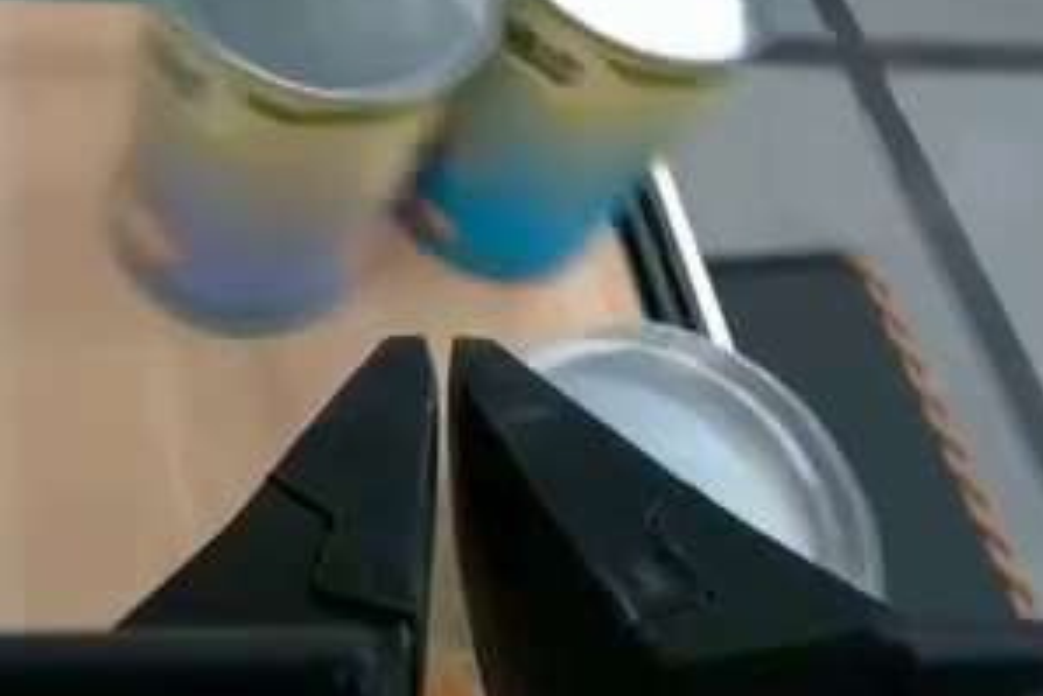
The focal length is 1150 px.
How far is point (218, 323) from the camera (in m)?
0.281
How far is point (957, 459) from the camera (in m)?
1.496
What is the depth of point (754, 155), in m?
1.712
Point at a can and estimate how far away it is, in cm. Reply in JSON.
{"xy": [327, 19], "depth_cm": 21.3}
